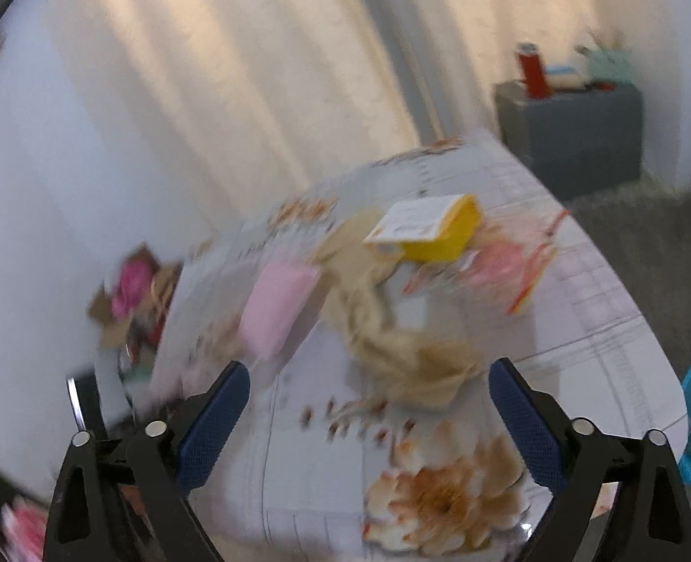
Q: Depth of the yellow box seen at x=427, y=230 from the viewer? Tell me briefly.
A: Somewhere near 294 millimeters.
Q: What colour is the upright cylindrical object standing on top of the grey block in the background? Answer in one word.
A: Red
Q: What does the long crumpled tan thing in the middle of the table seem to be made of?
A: It looks like it is made of crumpled brown paper or cloth.
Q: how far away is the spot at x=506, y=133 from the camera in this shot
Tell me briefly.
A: About 900 millimeters.
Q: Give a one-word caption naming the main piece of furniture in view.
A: Table
